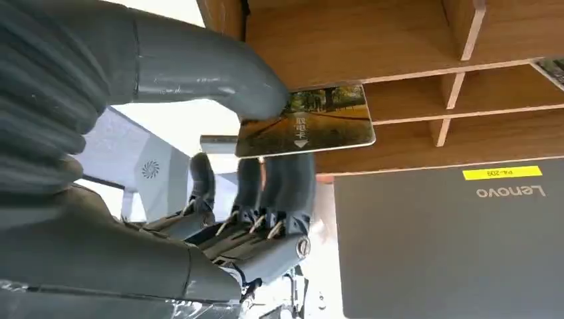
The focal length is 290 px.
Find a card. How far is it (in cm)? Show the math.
Pixel: (324, 122)
Edge pixels: (239, 129), (369, 114)
Size in pixels = sqrt((369 - 239)^2 + (129 - 114)^2) = 131 px
Physical size: about 5.4 cm
Distance from the camera = focal length * physical size / size in pixels = 290 * 5.4 / 131 = 12.0 cm
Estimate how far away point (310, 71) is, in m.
0.14
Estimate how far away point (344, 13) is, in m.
0.15
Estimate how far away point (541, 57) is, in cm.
11.5
